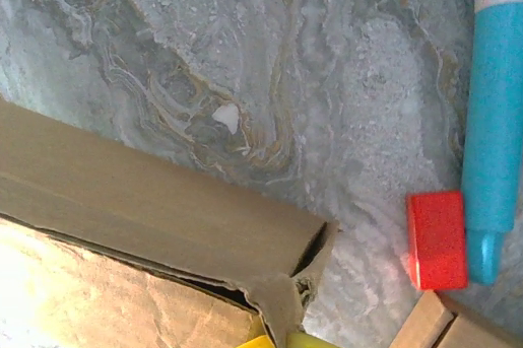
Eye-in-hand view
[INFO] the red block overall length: 6.0 cm.
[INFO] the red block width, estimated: 3.3 cm.
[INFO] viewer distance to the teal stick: 23.0 cm.
